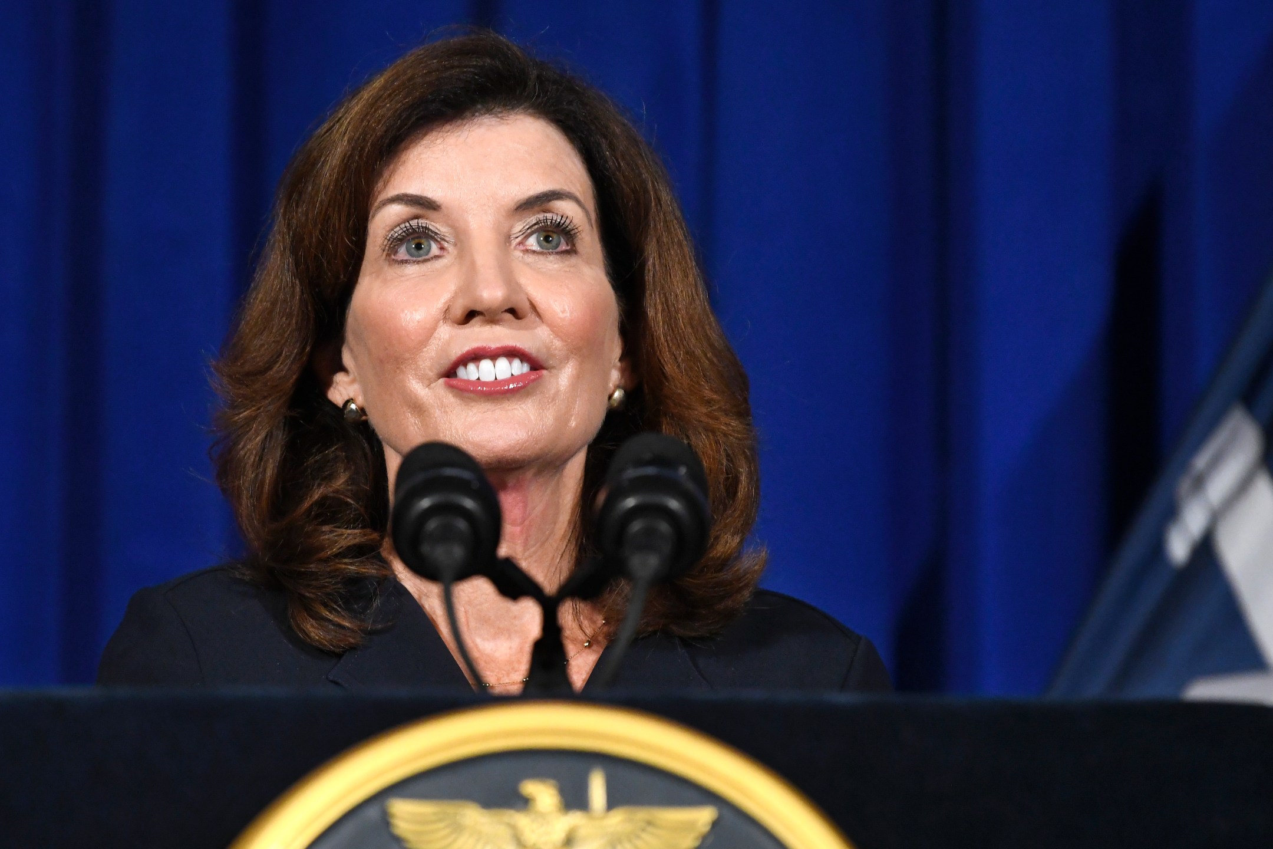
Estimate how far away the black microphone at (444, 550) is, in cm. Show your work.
Edges: (426, 443), (486, 690)
True span parallel to the image plane ≈ 10.6 cm
Span in the image = √((486 - 426)² + (690 - 443)²) = 254 px
Focal length ≈ 8300 px
Distance = focal length × true span / span in the image = 8300 × 10.6 / 254 = 346.4 cm
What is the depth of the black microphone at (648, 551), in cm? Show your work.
Edges: (626, 442), (610, 685)
True span parallel to the image plane ≈ 10.2 cm
Span in the image = √((626 - 610)² + (685 - 442)²) = 244 px
Distance = focal length × true span / span in the image = 8300 × 10.2 / 244 = 347.0 cm
